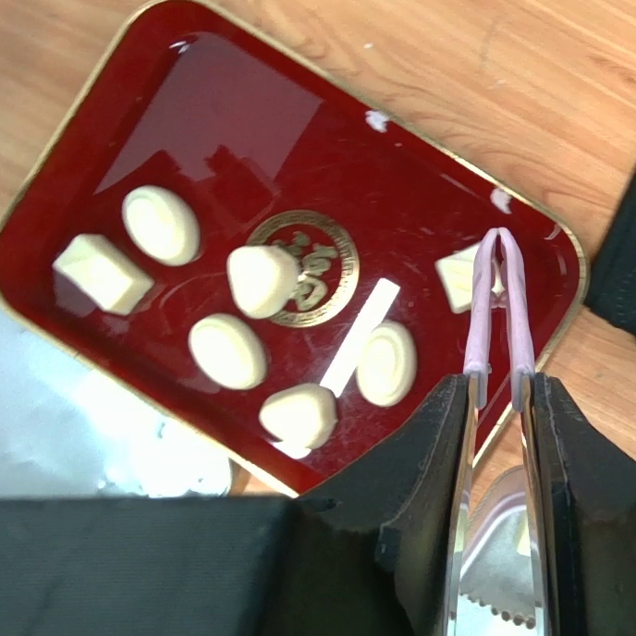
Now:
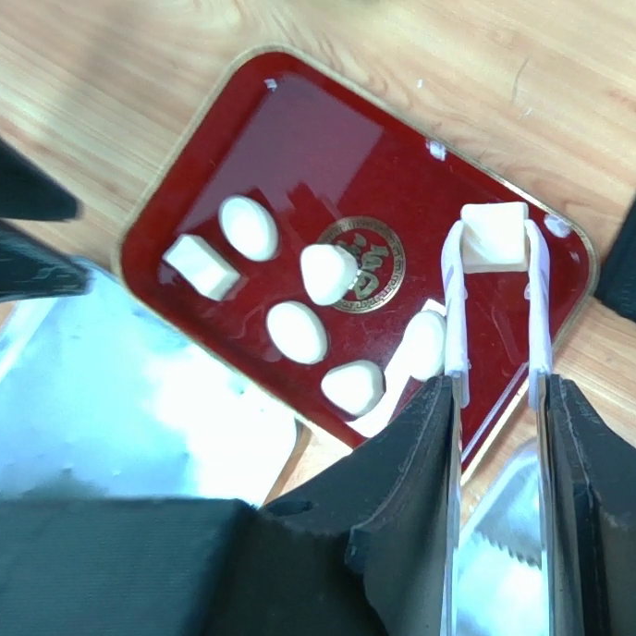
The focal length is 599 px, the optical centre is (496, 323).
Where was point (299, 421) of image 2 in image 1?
[233, 462]
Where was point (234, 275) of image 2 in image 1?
[144, 284]
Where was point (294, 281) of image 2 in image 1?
[221, 290]
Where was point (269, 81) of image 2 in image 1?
[178, 40]
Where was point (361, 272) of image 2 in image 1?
[304, 277]
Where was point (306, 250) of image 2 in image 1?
[234, 251]
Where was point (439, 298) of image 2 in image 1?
[399, 307]
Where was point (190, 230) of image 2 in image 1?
[86, 228]
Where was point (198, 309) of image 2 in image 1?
[99, 326]
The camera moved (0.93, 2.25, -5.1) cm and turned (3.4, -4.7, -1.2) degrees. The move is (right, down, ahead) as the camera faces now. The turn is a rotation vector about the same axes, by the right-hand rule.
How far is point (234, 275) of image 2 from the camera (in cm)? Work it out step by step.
Match in image 1: (144, 284)
Lens distortion: small
Without the rotation = (144, 284) rotated by (-3.4, 4.7, 1.2) degrees = (208, 314)
Disparity in y = 314 - 275 = 39 px
Pixels from centre = 314 - 323 = -9 px
Depth = (focal length * move down - pixels from centre * move ahead) / disparity = (599 * 2.25 - (-9) * (-5.1)) / 39 = (1347.75 - 45.9) / 39 = 1301.85 / 39 = 33.4 cm
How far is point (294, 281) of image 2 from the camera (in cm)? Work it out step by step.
Match in image 1: (221, 290)
Lens distortion: small
Without the rotation = (221, 290) rotated by (-3.4, 4.7, 1.2) degrees = (279, 321)
Disparity in y = 321 - 281 = 40 px
Pixels from centre = 321 - 323 = -2 px
Depth = (focal length * move down - pixels from centre * move ahead) / disparity = (599 * 2.25 - (-2) * (-5.1)) / 40 = (1347.75 - 10.2) / 40 = 1337.55 / 40 = 33.4 cm
